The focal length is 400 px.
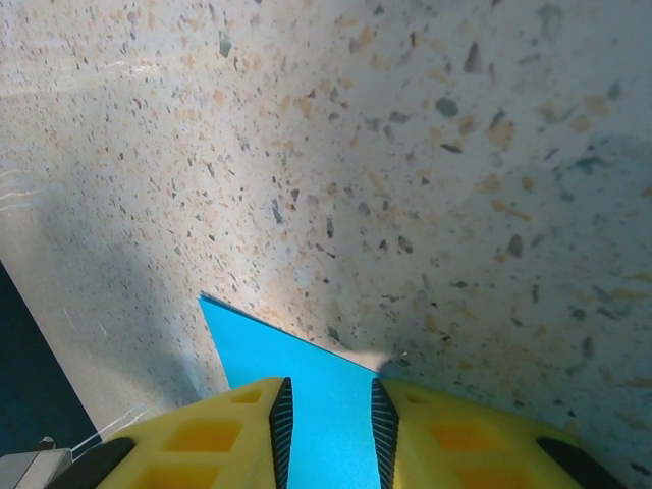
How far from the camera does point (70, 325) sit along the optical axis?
38.7 centimetres

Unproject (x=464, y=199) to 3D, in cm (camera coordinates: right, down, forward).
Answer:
(2.1, -0.7, 6.0)

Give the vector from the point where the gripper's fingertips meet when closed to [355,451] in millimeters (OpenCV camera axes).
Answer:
(7, 24, 22)

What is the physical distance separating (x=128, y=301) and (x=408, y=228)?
0.19 meters

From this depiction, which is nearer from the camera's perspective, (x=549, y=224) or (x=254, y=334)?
(x=549, y=224)

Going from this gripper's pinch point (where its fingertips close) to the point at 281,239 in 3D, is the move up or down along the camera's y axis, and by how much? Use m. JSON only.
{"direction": "up", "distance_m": 0.037}

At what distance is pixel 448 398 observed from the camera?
7.6 centimetres

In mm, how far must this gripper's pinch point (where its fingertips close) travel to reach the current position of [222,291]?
54

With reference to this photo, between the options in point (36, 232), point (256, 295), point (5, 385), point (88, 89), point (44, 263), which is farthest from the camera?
point (5, 385)

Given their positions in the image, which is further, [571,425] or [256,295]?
[256,295]

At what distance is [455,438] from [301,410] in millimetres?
67

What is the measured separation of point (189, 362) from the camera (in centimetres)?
18.0

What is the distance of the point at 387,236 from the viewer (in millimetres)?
73

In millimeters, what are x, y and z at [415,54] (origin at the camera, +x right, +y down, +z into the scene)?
(12, -28, 56)

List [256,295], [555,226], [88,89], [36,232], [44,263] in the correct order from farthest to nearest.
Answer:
[44,263]
[36,232]
[88,89]
[256,295]
[555,226]

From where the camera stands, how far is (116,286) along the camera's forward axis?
214mm

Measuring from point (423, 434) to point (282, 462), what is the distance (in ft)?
0.11

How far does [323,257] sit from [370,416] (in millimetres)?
45

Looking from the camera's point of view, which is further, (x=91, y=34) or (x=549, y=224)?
(x=91, y=34)

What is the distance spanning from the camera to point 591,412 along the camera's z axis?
60 millimetres

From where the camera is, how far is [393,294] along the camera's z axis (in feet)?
0.26

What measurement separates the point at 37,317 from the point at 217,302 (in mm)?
602

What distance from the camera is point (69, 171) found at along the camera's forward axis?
189 mm

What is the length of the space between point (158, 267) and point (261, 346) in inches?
2.45

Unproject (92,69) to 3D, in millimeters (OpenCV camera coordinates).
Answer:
(-76, -58, 128)

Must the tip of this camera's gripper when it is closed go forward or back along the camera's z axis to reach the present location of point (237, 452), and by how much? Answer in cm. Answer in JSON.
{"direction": "back", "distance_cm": 3.5}

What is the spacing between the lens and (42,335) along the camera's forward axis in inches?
26.91
